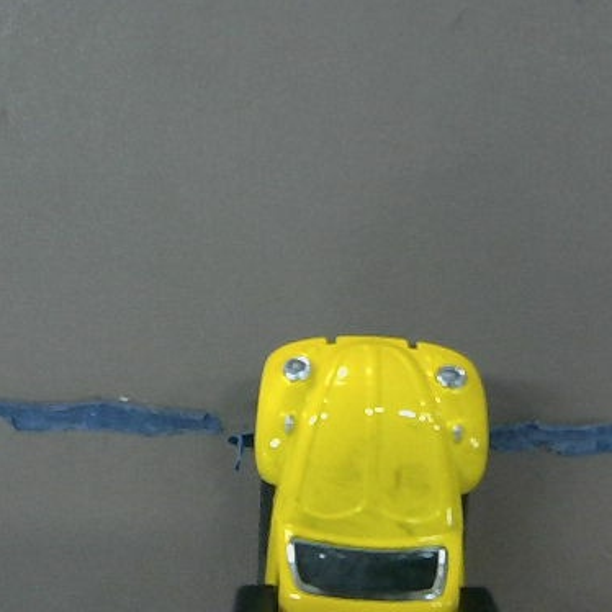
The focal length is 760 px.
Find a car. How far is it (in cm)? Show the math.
Location: (370, 444)
Endpoints: (259, 473), (483, 473)
Size in pixels = 483 − 259 = 224 px
True size ≈ 4.4 cm
Depth = focal length × true size ÷ size in pixels = 760 × 4.4 ÷ 224 = 14.9 cm
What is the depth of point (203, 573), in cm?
19.8
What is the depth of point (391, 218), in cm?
20.0
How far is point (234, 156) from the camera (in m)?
0.204
